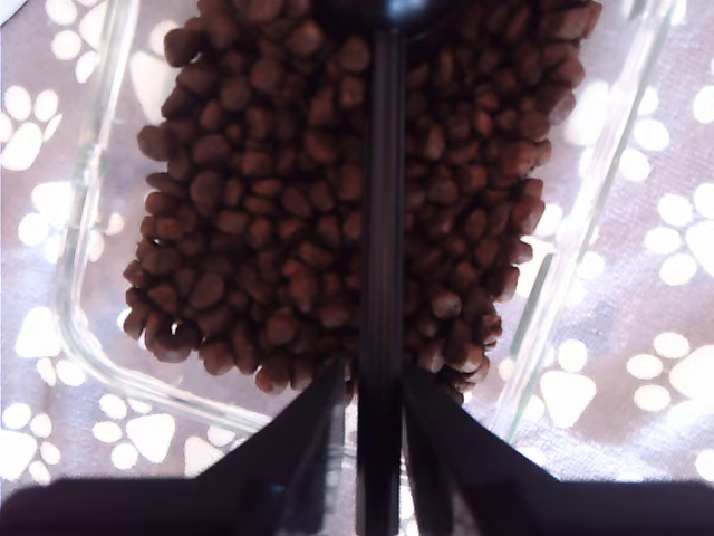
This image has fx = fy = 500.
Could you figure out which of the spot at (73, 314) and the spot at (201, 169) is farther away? The spot at (73, 314)
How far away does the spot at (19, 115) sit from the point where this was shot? Approximately 18 cm
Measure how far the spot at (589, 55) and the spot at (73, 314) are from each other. Approximately 20 cm
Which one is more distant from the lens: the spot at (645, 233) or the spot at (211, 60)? The spot at (645, 233)
